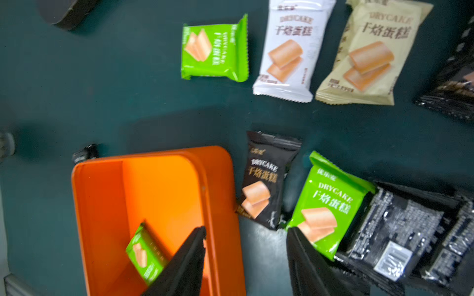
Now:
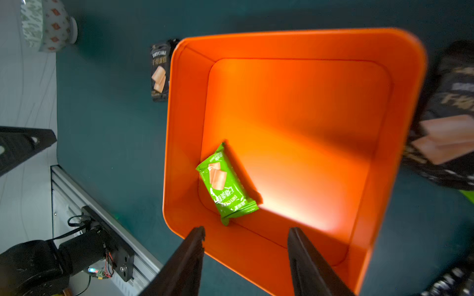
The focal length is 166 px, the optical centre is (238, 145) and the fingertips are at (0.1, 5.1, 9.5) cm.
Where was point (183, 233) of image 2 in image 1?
out of view
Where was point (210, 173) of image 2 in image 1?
[136, 253]
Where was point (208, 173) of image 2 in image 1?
[134, 254]
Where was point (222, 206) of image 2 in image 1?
[149, 281]
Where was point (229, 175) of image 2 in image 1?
[148, 251]
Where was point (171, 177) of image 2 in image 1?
[93, 273]
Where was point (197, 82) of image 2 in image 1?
[108, 182]
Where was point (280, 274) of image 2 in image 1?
out of view
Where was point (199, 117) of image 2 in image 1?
[119, 207]
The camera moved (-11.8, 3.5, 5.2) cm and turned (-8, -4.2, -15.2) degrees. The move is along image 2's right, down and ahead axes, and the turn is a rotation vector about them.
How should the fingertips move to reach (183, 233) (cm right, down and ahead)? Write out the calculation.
Same point in image 1: out of view, so can't triangulate
Estimated depth ≈ 18.0 cm
Right of the camera ≈ -6.0 cm
Down from the camera ≈ 8.8 cm
Offset = (right, down, depth) - fingertips = (-6.0, 8.8, 18.0) - (0.1, 5.1, 9.5) = (-6.1, 3.7, 8.5) cm
Would closing now pinch that exact spot? no
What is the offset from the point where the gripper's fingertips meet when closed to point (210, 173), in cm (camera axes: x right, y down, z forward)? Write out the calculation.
Same point in image 1: (136, 253)
Lens distortion: small
With the camera's turn undone = (136, 253) rotated by (8, 4.2, 15.2) degrees = (139, 194)
Parallax in x = 139 - 210 = -71 px
Pixels from centre = 139 - 238 = -99 px
Depth = (focal length × move right - pixels from centre × move ahead) / parallax = (166 × (-11.8) - (-99) × 5.2) / (-71) = (-1958.8 - (-514.8)) / (-71) = -1444 / (-71) = 20.3 cm
Right of the camera ≈ -3.4 cm
Down from the camera ≈ 3.2 cm
Offset = (right, down, depth) - fingertips = (-3.4, 3.2, 20.3) - (0.1, 5.1, 9.5) = (-3.5, -1.9, 10.8) cm
Would closing now pinch that exact spot? no
